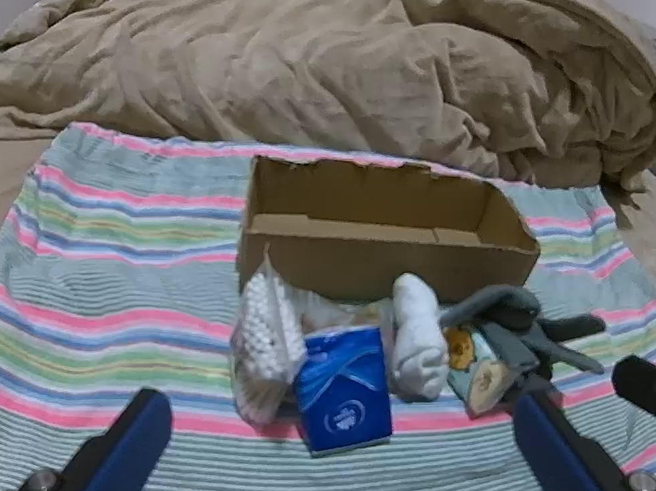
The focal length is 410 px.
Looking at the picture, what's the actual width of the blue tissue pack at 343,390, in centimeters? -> 6 cm.
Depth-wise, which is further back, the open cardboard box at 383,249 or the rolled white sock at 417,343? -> The open cardboard box.
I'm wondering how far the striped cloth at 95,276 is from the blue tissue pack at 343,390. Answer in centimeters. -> 23 cm.
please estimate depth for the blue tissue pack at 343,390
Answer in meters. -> 0.24 m.
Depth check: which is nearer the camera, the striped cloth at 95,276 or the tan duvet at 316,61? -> The striped cloth.
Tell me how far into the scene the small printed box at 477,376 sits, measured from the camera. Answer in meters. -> 0.28 m.
